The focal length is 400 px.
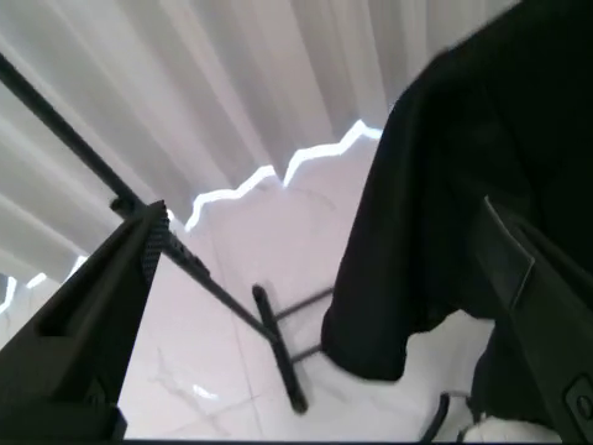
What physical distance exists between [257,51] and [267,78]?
98 mm

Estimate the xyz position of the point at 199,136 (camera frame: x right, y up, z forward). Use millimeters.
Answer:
(-316, 281, 1305)

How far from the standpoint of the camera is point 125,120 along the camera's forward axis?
1.172m

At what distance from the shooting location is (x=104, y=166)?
1.841 ft

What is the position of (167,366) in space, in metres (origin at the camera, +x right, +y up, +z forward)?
(-0.396, -0.443, 1.218)

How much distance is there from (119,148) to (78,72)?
10.09 inches

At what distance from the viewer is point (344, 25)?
117.3cm

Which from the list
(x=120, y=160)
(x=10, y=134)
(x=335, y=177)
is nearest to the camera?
(x=10, y=134)

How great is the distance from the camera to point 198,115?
124.2 centimetres

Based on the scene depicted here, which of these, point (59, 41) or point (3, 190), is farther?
point (3, 190)

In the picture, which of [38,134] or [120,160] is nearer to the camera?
[38,134]

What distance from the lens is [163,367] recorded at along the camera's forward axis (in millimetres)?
1218

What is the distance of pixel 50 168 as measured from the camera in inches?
47.15

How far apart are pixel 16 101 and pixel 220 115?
0.552 meters

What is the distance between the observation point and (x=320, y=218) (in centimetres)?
135.7

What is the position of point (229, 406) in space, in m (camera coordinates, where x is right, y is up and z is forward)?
(-0.187, -0.513, 1.108)

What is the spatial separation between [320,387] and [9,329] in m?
1.199

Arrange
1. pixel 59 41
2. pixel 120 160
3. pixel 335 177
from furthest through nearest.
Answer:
pixel 335 177 > pixel 120 160 > pixel 59 41

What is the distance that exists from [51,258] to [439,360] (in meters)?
1.344

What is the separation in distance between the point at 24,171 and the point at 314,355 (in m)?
1.014

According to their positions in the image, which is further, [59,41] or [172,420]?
[172,420]

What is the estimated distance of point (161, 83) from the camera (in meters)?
1.122

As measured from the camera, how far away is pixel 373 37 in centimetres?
119.7
